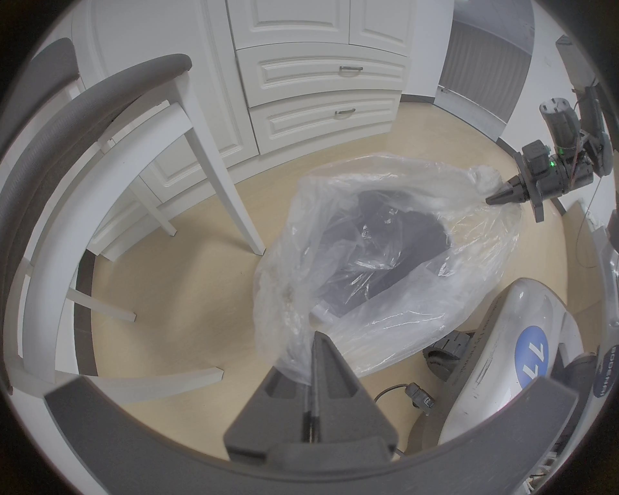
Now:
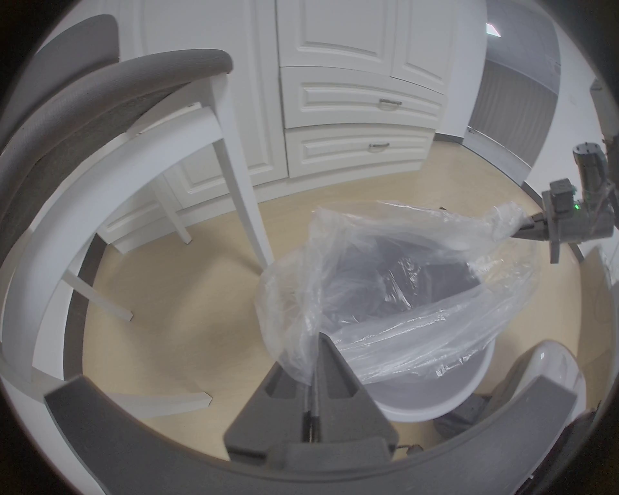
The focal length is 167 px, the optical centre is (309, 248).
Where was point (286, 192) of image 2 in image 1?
[260, 169]
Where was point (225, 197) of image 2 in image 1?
[202, 183]
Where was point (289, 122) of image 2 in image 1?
[252, 101]
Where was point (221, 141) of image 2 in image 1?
[192, 130]
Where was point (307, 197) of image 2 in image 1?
[281, 171]
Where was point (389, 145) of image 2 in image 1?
[355, 110]
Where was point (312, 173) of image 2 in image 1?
[282, 147]
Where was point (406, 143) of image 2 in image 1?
[373, 107]
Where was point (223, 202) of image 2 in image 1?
[202, 188]
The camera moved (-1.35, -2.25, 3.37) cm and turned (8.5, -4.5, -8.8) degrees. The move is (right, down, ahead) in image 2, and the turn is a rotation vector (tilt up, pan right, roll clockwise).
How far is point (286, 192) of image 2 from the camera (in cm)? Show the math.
Match in image 1: (260, 169)
Lens distortion: too large to triangulate
Depth by eye ≈ 64.3 cm
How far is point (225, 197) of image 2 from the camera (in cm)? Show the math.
Match in image 1: (202, 183)
Lens distortion: too large to triangulate
Depth by eye ≈ 55.2 cm
